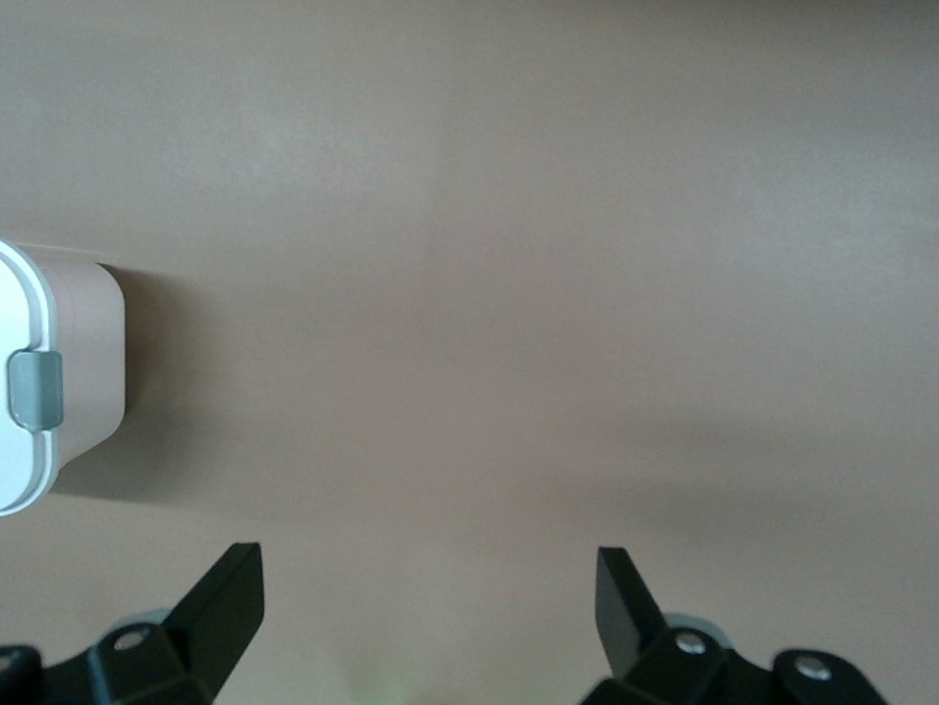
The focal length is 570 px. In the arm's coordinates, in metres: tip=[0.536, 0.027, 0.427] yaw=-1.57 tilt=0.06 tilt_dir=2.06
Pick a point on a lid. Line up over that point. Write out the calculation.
Lid: at (31, 363)
Spot straight below the gripper: (479, 353)
Gap right in the image ≈ -0.347 m
Gap up in the image ≈ 0.015 m
Image right, in the arm's axes = (cos(yaw), sin(yaw)) = (cos(-1.57), sin(-1.57)) = (0.001, -1.000)
Image up, in the arm's axes = (-sin(yaw), cos(yaw)) = (1.000, 0.001)
Move = gap right × image right + gap up × image up = -0.347 × (0.001, -1.000) + 0.015 × (1.000, 0.001) = (0.015, 0.347) m
Goal = tip + move = (0.536, 0.027) + (0.015, 0.347) = (0.551, 0.374) m
Distance to move = √(0.015² + 0.347²) = 0.347 m
Lined up before moving (within 0.02 m)? 0.347 ≥ 0.02, so no
